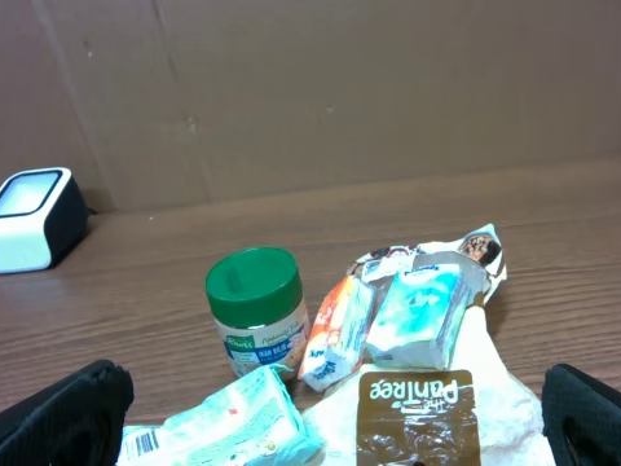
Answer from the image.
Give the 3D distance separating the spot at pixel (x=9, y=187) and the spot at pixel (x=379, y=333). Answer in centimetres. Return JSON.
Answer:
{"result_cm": 53.3}
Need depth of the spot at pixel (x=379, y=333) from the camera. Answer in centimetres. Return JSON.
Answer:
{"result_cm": 26.2}
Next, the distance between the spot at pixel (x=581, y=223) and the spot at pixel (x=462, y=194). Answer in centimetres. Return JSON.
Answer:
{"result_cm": 14.6}
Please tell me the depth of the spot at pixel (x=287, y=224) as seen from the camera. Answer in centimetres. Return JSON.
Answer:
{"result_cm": 53.7}
